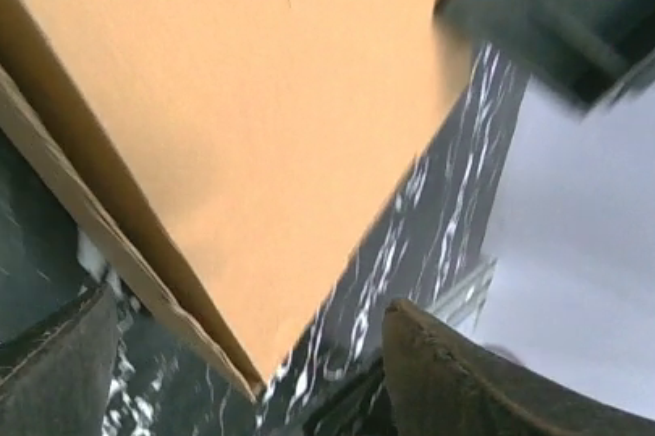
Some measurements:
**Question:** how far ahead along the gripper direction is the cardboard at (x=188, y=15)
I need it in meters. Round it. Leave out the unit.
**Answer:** 0.04

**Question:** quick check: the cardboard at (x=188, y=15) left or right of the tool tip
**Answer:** left

